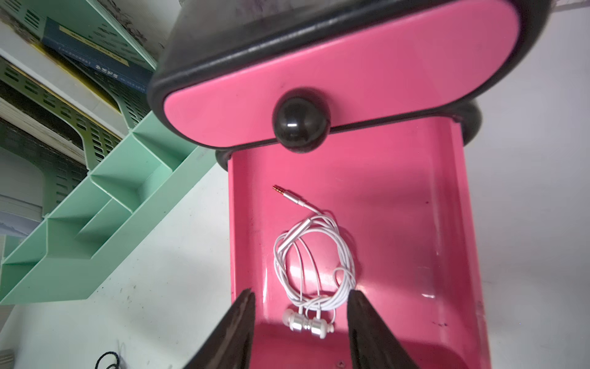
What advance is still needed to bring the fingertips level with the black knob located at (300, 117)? 4.2 cm
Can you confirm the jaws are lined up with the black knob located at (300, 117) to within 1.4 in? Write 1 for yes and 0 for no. 0
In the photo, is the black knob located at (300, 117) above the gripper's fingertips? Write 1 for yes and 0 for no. 1
